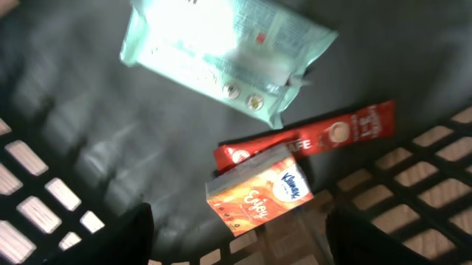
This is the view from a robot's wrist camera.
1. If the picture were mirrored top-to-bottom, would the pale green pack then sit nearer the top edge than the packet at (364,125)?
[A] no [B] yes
A
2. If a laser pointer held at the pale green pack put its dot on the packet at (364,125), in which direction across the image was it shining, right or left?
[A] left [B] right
B
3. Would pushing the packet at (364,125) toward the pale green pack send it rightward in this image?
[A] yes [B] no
B
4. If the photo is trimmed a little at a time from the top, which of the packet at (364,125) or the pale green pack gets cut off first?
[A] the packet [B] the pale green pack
B
